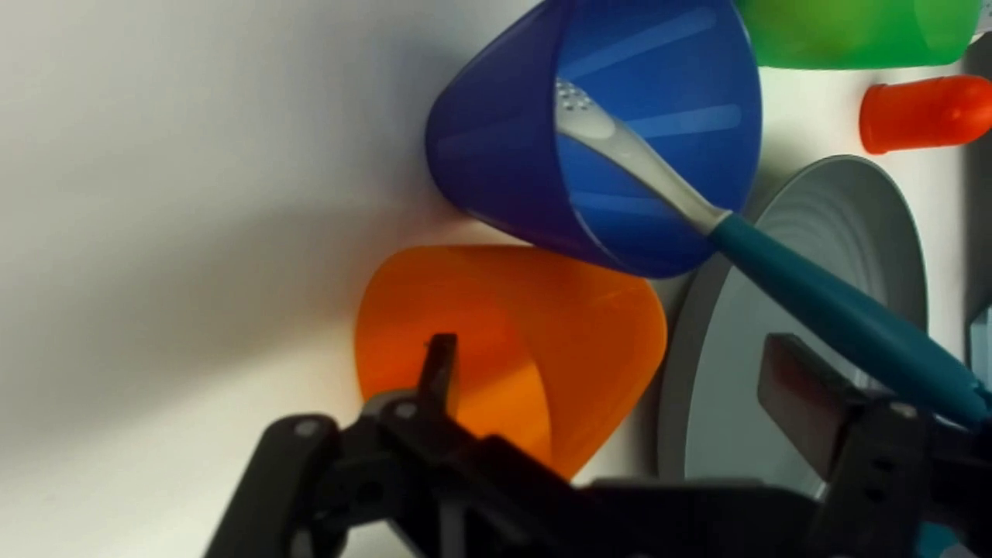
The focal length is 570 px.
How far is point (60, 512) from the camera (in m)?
0.140
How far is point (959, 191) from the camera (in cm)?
47.8
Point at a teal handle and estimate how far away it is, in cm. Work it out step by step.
Pixel: (880, 342)
Edge pixels: (832, 347), (868, 297)
Apparent span = √((868 − 832)² + (347 − 297)²) = 62 px
Actual span ≈ 1.4 cm
Distance = focal length × actual span / apparent span = 570 × 1.4 / 62 = 12.9 cm
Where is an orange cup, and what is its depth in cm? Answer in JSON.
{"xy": [556, 320], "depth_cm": 14.2}
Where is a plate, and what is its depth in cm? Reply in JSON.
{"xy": [835, 214], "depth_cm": 31.9}
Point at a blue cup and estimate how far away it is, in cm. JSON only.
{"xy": [656, 55], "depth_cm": 16.5}
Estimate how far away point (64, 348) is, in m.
0.137
